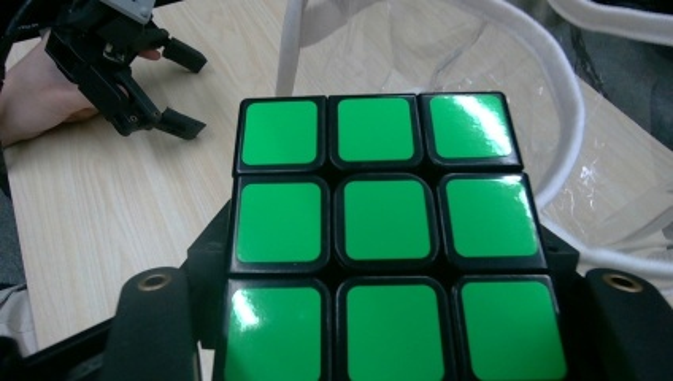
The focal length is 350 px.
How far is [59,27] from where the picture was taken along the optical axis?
0.26 metres

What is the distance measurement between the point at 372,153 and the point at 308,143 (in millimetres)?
12

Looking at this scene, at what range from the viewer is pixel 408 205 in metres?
0.06

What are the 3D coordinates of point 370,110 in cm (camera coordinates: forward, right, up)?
(6.8, 0.7, 1.6)

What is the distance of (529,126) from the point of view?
0.38 m

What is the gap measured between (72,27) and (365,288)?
1.042 feet

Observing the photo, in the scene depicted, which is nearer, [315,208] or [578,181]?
[315,208]

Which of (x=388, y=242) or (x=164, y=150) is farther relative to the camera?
(x=164, y=150)

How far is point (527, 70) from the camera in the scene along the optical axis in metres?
0.42

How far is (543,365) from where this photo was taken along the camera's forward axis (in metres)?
0.05

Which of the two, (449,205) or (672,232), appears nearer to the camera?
(449,205)

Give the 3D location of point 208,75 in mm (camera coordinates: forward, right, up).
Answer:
(388, -144, 130)

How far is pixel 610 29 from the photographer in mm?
155

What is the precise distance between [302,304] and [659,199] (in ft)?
1.44

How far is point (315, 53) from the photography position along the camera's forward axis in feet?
1.35

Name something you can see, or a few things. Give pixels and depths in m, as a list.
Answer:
- puzzle cube (381, 230): 0.059 m

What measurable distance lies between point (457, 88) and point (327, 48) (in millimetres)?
162

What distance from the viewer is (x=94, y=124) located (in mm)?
344
